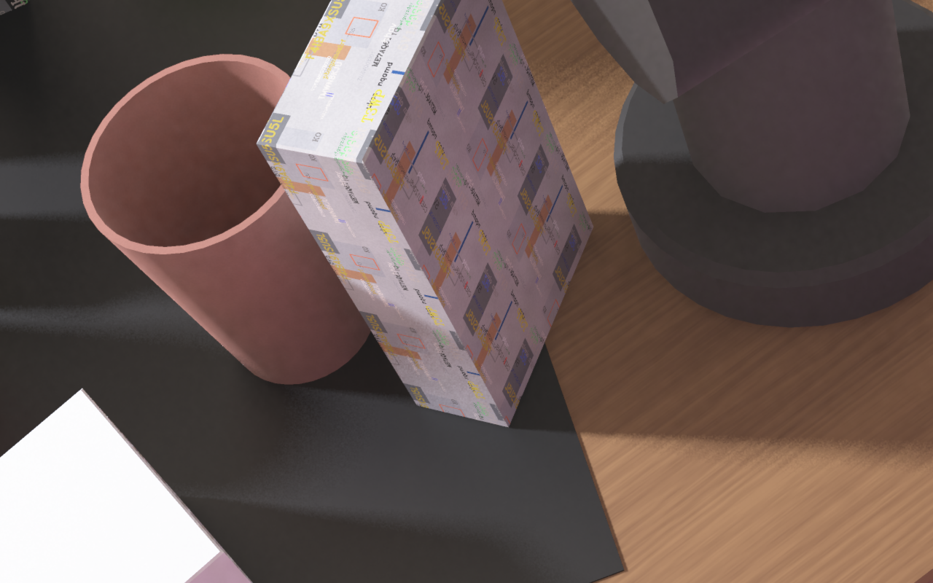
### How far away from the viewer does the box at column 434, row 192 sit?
About 638 mm.

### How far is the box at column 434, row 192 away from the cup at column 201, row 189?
About 147 mm.

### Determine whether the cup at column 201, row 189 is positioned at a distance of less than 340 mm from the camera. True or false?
False.

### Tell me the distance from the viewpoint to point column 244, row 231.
About 667 mm.

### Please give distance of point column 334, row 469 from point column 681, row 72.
About 230 mm.

